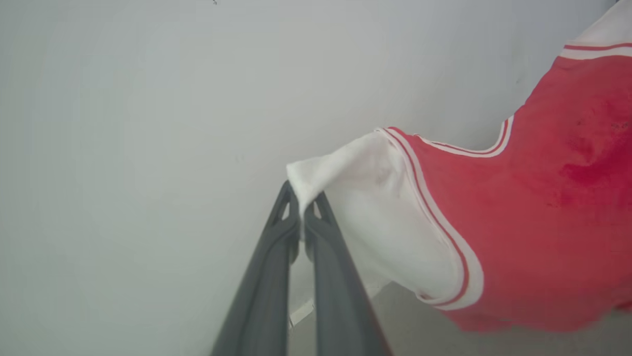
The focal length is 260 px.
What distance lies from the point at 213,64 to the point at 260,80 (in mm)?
62

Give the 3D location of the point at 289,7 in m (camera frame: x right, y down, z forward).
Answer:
(-0.035, -0.227, 0.324)

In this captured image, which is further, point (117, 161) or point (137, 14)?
point (117, 161)

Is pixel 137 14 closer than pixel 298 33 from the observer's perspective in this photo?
Yes

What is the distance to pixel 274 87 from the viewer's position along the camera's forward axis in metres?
0.353

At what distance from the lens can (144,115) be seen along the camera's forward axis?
12.02 inches

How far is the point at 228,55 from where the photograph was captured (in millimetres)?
316

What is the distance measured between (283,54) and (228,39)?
0.073m

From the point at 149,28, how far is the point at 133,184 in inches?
7.71

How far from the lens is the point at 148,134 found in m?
0.315

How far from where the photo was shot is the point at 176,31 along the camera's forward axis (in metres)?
0.286

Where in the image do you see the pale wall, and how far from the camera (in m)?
(136, 118), 0.303 m

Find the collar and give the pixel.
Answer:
(468, 151)

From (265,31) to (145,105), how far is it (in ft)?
0.587

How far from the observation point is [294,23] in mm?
333

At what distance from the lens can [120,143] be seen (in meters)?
0.306

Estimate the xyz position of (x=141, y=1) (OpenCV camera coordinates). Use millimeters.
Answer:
(-195, -197, 263)

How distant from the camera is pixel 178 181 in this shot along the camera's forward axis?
0.351 m
